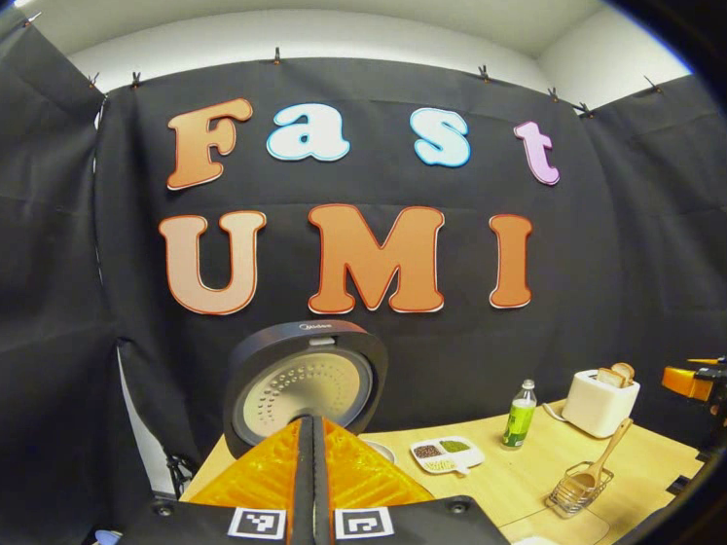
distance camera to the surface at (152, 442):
28.5 inches
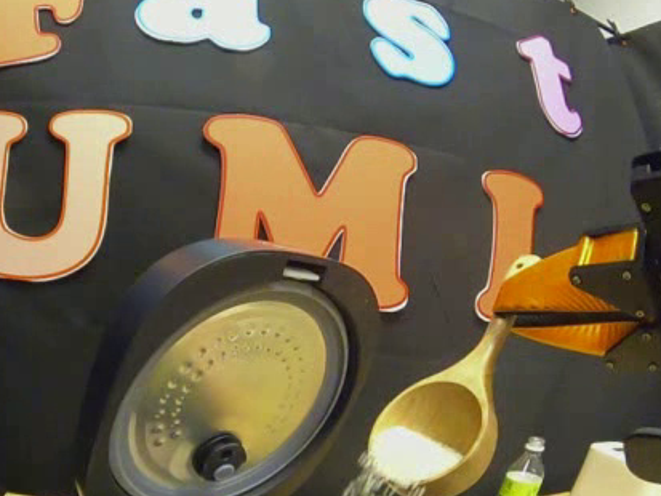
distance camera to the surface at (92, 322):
27.4 inches
